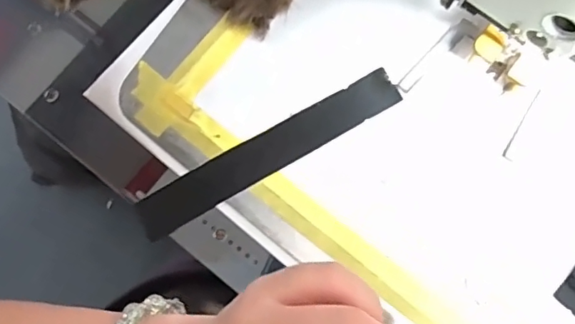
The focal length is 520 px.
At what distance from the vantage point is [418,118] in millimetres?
374

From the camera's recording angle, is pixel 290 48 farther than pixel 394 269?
Yes

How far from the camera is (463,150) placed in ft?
1.211

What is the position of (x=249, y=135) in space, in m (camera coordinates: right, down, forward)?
(-0.027, -0.019, 0.373)

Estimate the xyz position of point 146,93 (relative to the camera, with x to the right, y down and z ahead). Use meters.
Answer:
(-0.102, -0.050, 0.376)

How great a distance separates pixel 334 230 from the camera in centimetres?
35.6

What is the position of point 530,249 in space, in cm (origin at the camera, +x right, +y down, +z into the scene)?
(16.6, 6.0, 35.6)

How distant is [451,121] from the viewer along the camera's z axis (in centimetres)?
37.5

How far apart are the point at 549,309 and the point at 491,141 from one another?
11.9cm

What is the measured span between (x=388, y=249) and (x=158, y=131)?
18.0cm

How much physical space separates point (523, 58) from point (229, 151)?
0.706 feet

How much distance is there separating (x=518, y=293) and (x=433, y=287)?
0.058m

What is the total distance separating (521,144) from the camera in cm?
37.0

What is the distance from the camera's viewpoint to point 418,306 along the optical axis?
0.344m

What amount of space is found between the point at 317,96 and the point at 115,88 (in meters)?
0.146

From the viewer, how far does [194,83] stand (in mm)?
380

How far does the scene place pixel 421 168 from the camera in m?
0.365

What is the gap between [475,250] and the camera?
0.356 metres

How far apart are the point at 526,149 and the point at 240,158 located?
20.3 cm
